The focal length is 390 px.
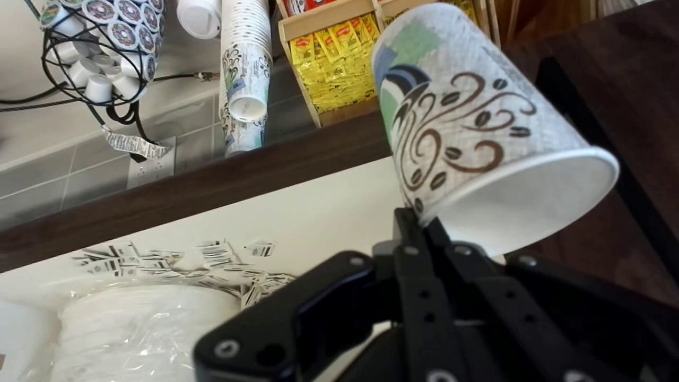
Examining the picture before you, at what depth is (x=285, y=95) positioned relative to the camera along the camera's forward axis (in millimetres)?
881

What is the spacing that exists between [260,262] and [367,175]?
204 mm

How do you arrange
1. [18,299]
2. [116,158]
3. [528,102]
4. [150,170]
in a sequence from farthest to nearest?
[116,158] → [150,170] → [18,299] → [528,102]

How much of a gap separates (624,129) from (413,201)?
22.5cm

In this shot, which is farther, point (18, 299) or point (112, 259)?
point (18, 299)

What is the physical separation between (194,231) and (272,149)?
4.62 inches

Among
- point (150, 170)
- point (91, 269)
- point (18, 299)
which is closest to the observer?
point (91, 269)

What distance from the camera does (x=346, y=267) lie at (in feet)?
0.381

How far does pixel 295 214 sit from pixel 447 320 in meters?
0.322

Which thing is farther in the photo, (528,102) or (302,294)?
(528,102)

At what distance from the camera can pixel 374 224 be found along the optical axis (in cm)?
45.0

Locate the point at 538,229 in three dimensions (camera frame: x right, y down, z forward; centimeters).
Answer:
(9.0, 1.7, 17.8)

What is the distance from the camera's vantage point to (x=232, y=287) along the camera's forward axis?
536 mm

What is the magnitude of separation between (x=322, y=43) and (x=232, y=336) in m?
0.617

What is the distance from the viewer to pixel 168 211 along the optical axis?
1.270 ft

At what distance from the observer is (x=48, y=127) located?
102.6cm

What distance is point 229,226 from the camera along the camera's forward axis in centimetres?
40.2

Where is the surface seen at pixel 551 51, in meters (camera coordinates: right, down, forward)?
(0.176, -0.119, 0.327)

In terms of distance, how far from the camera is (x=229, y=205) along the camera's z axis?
1.216 feet

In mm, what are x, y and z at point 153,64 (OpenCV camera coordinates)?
(-350, -238, 722)

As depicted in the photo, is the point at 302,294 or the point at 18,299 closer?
the point at 302,294

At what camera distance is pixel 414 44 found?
17.0cm

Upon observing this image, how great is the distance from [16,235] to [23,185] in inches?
28.30
